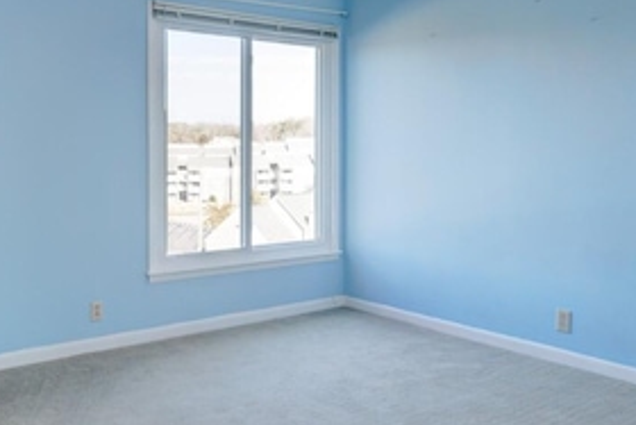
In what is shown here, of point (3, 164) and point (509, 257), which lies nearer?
point (3, 164)

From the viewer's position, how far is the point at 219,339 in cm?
453

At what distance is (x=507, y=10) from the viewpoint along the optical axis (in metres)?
4.50

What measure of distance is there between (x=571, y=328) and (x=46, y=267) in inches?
120

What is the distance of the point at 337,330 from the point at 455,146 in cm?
146

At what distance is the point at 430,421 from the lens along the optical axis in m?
3.38

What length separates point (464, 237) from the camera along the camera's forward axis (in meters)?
4.81

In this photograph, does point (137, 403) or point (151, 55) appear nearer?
point (137, 403)

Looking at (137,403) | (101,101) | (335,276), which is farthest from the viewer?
(335,276)

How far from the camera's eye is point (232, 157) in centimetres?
492

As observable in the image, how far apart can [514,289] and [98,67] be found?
9.47 feet

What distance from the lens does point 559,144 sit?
4339mm

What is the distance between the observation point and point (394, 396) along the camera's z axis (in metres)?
3.68

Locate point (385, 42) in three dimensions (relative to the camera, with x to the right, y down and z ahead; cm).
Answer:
(47, -126, 521)

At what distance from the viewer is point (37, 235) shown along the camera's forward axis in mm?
3930

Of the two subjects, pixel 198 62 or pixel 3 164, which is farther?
pixel 198 62

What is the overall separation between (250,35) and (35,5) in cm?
157

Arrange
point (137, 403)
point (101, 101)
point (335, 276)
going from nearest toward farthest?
1. point (137, 403)
2. point (101, 101)
3. point (335, 276)

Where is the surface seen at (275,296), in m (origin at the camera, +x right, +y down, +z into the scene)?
(-0.32, 0.60, 5.14)

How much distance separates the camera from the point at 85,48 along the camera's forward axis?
4.04 meters

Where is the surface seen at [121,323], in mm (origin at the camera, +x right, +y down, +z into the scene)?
(-1234, 690, 4329)

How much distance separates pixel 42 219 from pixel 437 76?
2.77 meters

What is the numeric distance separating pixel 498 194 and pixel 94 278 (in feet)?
8.43
